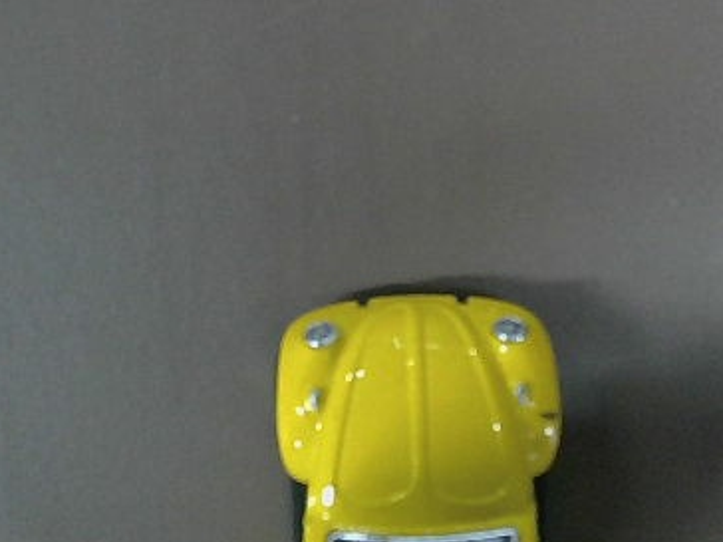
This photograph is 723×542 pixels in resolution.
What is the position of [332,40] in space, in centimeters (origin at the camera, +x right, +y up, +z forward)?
(-0.5, 4.2, 16.8)

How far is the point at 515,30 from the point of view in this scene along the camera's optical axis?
16.7 cm

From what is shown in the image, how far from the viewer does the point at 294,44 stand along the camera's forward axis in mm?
168

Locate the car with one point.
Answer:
(420, 443)

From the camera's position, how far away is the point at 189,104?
170mm

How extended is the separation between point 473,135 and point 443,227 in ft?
0.057

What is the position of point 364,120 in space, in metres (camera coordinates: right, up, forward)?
(0.001, 0.028, 0.169)

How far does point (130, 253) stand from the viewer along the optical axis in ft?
0.569

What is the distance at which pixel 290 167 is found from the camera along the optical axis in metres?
0.171

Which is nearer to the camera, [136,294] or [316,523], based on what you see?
[316,523]

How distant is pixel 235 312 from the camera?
0.571 feet

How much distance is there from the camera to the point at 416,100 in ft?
0.553

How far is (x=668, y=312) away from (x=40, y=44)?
0.126 m

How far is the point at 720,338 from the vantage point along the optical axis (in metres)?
0.172

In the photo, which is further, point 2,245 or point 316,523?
point 2,245

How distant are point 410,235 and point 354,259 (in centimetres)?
1.1
